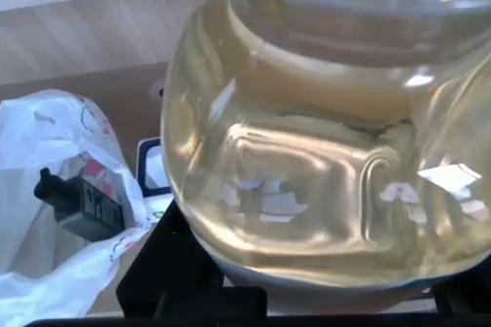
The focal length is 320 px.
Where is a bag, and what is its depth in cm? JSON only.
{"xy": [21, 259], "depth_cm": 45.6}
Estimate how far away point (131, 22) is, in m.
0.593
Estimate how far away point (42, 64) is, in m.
0.662
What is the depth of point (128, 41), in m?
0.625
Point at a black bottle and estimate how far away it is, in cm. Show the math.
Position in the image: (88, 213)
Opposite edges: (63, 227), (92, 186)
Size in the image = sqrt((92 - 63)**2 + (227 - 186)**2) = 50 px
True size ~ 6.2 cm
Distance from the camera = focal length * true size / size in the image = 320 * 6.2 / 50 = 39.7 cm
